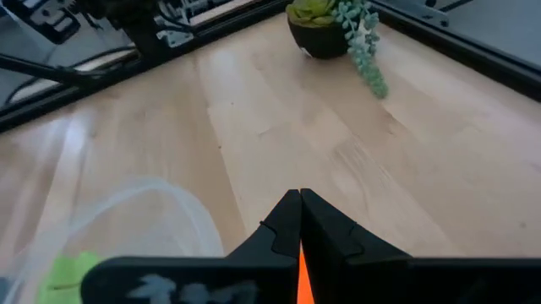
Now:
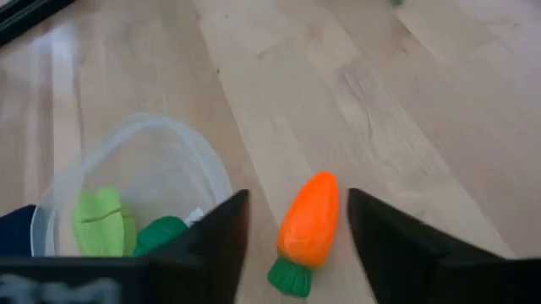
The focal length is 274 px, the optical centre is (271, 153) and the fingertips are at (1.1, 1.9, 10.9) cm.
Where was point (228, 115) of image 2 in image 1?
[226, 184]
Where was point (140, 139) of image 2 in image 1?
[135, 204]
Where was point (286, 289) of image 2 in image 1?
out of view
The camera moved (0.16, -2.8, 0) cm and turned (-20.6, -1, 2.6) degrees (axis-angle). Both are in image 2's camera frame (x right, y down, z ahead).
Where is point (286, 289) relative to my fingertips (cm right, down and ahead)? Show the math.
Match in image 1: out of view, so can't triangulate
Depth ≈ 18.2 cm
Right of the camera = (x - centre x) × depth / focal length = (286 - 271) × 18.2 / 274 = 1.0 cm
Down from the camera = (y - centre y) × depth / focal length = (289 - 153) × 18.2 / 274 = 9.0 cm
Offset = (right, down, depth) - fingertips = (1.0, 9.0, 18.2) - (1.1, 1.9, 10.9) = (-0.1, 7.1, 7.3) cm
If I closed now, would that point be between the fingertips? no
